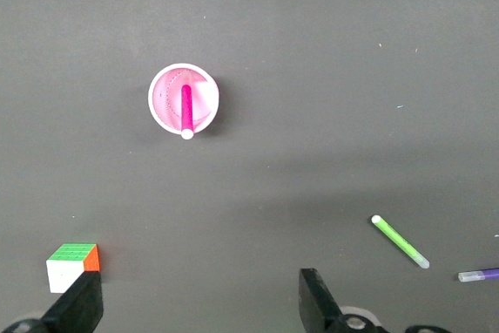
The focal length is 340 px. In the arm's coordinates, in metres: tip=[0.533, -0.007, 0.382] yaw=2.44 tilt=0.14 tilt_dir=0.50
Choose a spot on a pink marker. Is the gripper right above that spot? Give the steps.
Pink marker: pixel (186, 90)
Spot straight below the gripper: (228, 151)
Offset right in the image ≈ -0.056 m
Offset up in the image ≈ 0.097 m
Image right, in the arm's axes = (cos(yaw), sin(yaw)) = (cos(2.44), sin(2.44)) = (-0.764, 0.645)
Image up, in the arm's axes = (-sin(yaw), cos(yaw)) = (-0.645, -0.764)
Move = offset right × image right + offset up × image up = -0.056 × (-0.764, 0.645) + 0.097 × (-0.645, -0.764) = (-0.020, -0.110) m
Target = tip + move = (0.533, -0.007) + (-0.020, -0.110) = (0.513, -0.117) m
Length of the move = √((-0.020)² + (-0.110)²) = 0.112 m
Lined up (within 0.02 m)? 0.112 ≥ 0.02, so no
